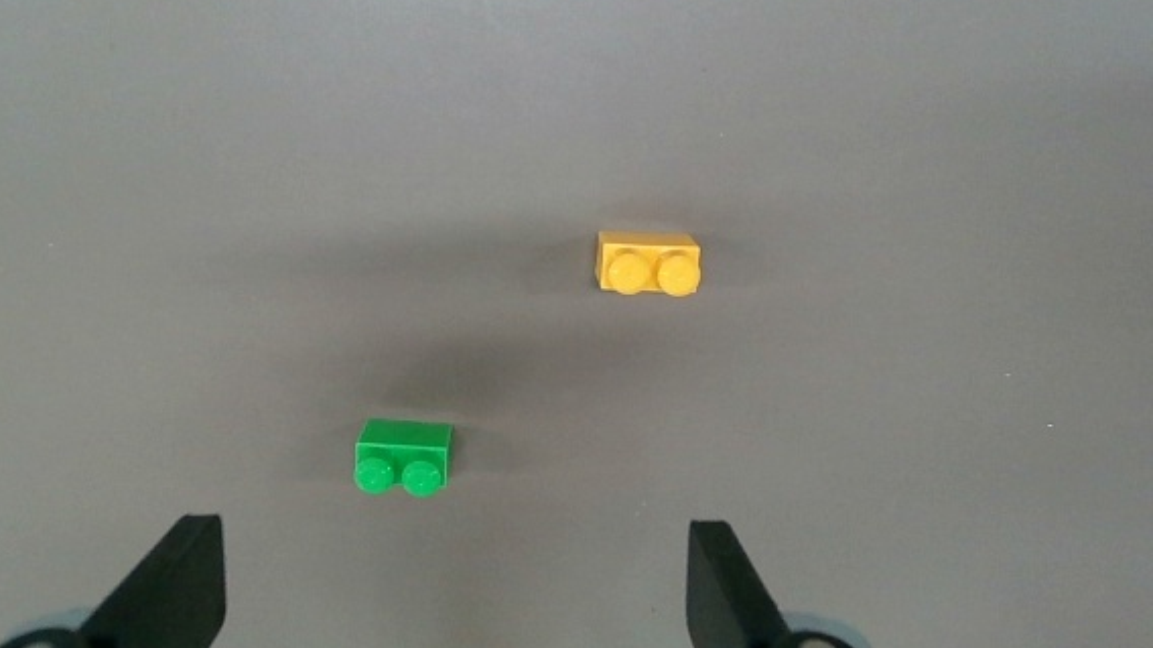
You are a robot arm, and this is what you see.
Question: Poking the green brick at (x=396, y=451) so it drifts away from the yellow block at (x=636, y=261): right or left side, as the camera sees it?
Answer: right

Question: When the yellow block at (x=636, y=261) and the green brick at (x=396, y=451) are slid together sideways, which edge of the yellow block at (x=636, y=261) makes contact, right or left?
Answer: left

